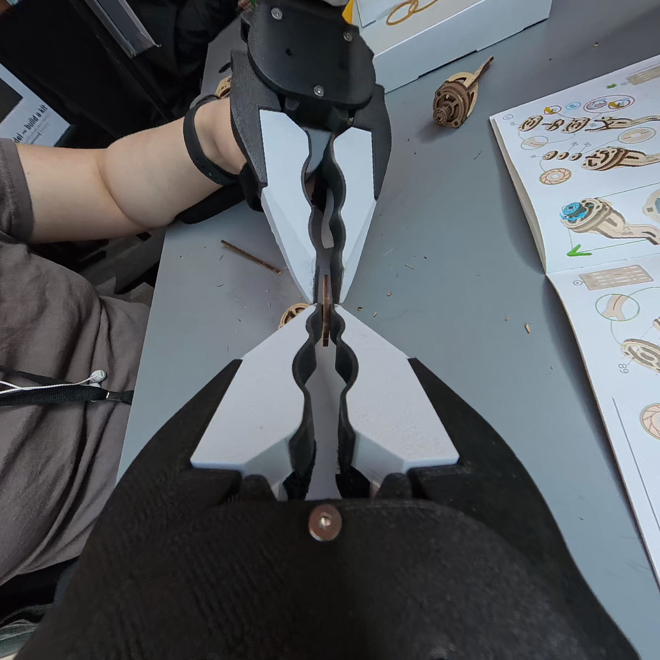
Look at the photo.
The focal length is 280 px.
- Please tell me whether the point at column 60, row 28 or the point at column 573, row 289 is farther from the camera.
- the point at column 60, row 28
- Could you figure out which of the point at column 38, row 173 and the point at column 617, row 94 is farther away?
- the point at column 38, row 173
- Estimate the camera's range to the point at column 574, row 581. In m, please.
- 0.046 m
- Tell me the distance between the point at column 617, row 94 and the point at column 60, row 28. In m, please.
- 1.508 m
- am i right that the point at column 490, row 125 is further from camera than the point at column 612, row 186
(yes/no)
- yes
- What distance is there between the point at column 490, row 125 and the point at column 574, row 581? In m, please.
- 0.281 m
